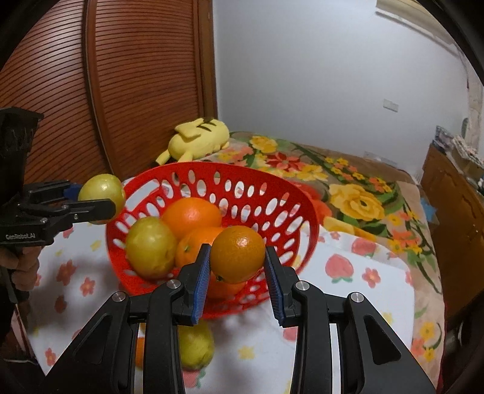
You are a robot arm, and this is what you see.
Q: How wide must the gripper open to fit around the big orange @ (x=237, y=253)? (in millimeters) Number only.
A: 33
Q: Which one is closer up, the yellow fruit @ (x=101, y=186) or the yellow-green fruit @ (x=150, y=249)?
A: yellow fruit
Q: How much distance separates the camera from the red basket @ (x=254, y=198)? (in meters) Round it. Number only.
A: 0.29
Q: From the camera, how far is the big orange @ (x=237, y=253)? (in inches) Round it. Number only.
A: 4
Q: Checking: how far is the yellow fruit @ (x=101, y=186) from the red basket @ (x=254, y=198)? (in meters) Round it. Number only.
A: 0.21
